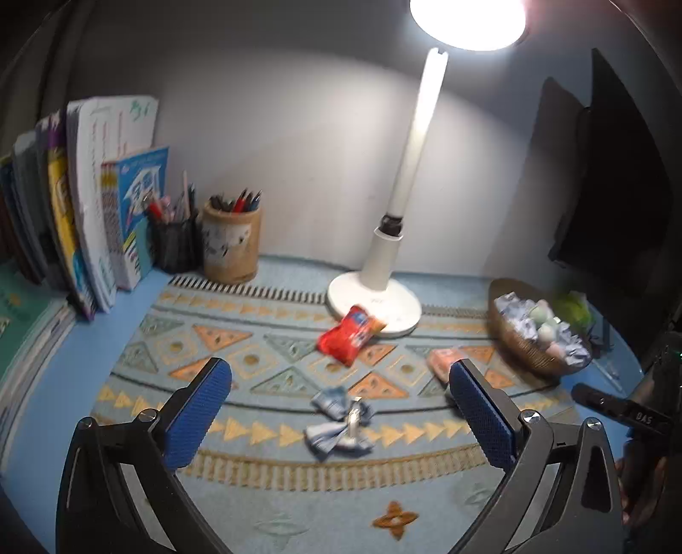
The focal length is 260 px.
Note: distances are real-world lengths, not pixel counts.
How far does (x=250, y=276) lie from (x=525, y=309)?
517 mm

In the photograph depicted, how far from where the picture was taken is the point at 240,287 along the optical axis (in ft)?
1.321

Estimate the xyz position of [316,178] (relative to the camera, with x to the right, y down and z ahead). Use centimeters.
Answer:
(-3.5, -17.8, 41.1)

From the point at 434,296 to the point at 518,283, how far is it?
21.0cm

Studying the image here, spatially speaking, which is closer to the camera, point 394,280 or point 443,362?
point 443,362

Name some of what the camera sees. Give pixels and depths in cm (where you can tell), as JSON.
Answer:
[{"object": "paper", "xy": [339, 422], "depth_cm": 24.6}, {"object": "pen holder", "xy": [230, 245], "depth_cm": 36.4}, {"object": "red packet", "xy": [350, 335], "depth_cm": 32.6}, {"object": "dark monitor", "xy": [618, 205]}, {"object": "white desk lamp", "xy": [375, 298], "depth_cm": 42.3}]

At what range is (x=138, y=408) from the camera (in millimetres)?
192

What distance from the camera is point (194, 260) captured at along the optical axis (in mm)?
411

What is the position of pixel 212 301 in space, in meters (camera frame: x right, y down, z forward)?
(-0.189, 0.024, 0.362)

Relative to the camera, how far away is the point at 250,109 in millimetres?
335

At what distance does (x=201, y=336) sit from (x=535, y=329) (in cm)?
49.0

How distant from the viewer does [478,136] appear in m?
0.374

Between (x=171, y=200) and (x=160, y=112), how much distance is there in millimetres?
172

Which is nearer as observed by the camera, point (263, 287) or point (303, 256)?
point (263, 287)

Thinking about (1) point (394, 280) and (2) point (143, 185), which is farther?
(1) point (394, 280)

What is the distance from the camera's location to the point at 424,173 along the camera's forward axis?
1.357 ft

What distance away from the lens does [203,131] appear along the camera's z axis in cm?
34.2

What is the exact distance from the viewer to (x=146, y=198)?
0.325 meters
